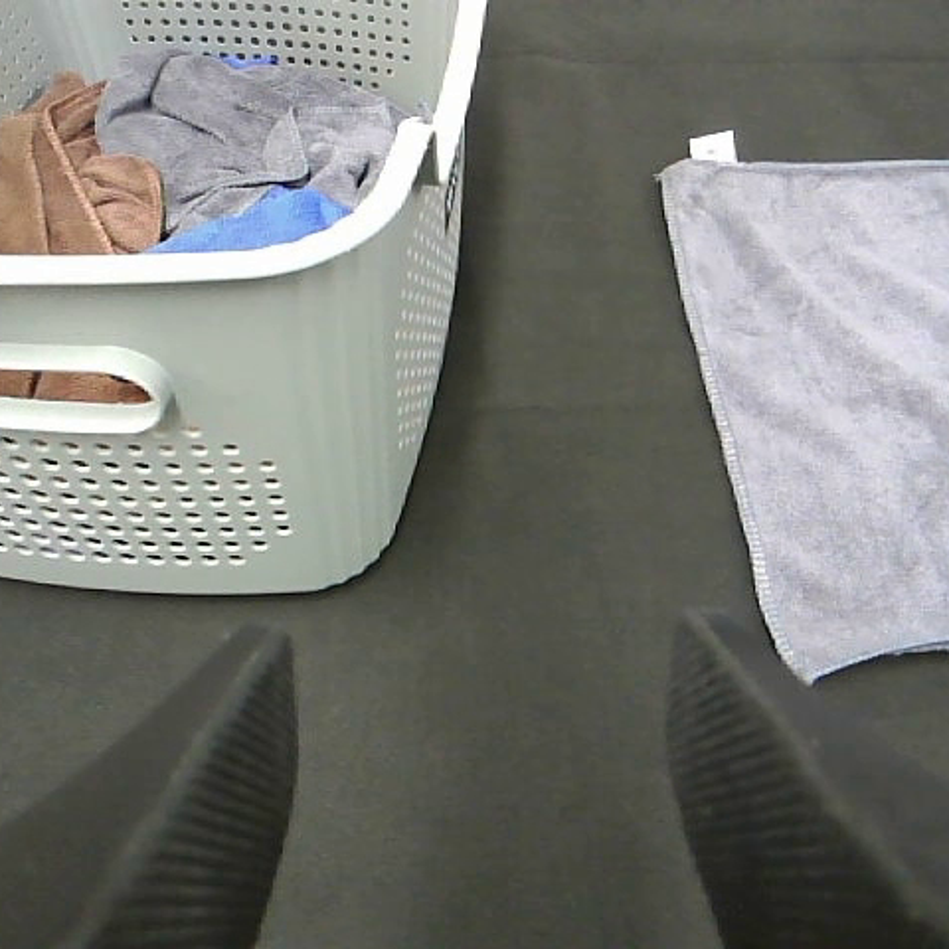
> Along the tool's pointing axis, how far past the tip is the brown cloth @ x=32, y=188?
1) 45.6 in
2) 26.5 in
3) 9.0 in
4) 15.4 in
4
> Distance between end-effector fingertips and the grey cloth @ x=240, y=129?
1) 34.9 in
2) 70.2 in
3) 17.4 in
3
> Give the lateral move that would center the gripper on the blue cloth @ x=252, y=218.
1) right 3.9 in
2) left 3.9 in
2
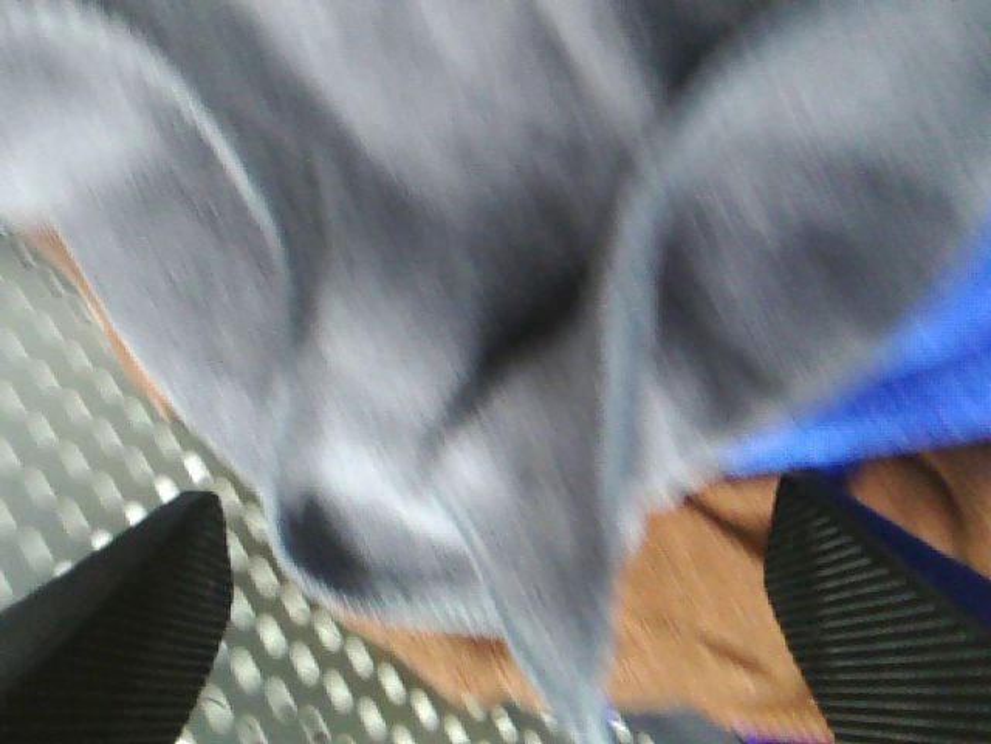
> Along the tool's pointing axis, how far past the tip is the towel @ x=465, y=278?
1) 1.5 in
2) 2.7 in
1
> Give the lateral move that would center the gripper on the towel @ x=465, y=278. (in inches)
Left 0.2 in.
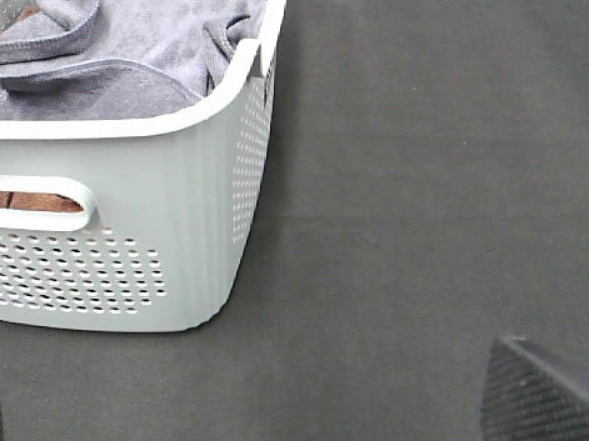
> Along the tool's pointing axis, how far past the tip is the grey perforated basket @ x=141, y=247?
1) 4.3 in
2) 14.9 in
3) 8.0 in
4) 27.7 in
3
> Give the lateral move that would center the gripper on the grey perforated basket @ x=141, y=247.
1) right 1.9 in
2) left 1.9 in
2
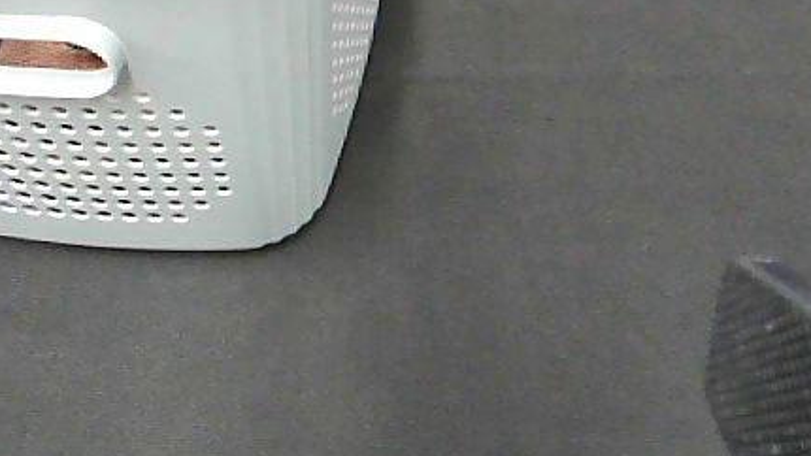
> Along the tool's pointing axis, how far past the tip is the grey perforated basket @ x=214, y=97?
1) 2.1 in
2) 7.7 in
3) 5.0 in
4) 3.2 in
2
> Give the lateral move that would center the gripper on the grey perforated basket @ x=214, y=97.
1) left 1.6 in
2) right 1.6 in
1
